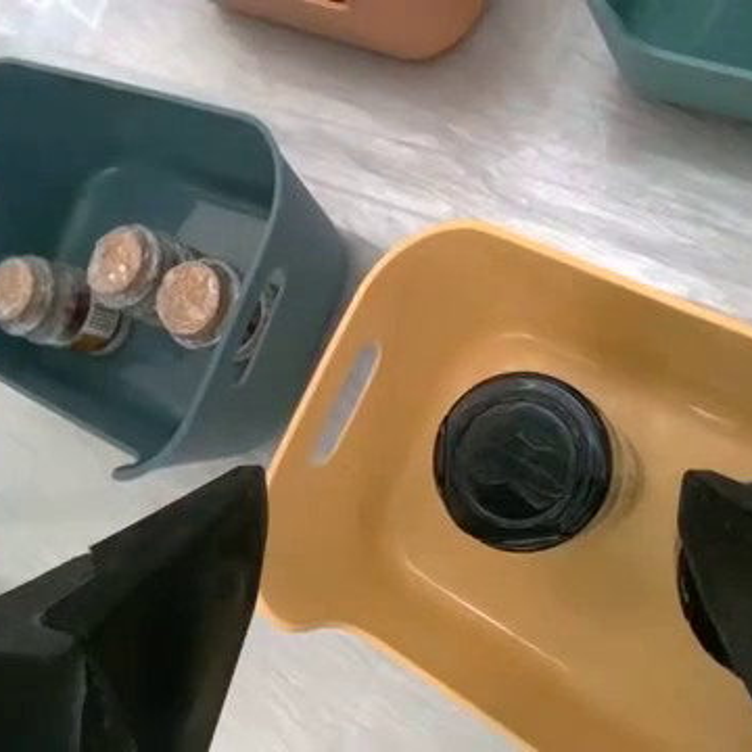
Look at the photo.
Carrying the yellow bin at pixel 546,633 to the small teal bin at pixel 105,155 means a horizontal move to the left in the frame.
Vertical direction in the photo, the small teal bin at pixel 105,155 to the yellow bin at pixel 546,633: down.
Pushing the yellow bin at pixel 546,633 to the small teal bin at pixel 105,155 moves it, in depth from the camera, farther
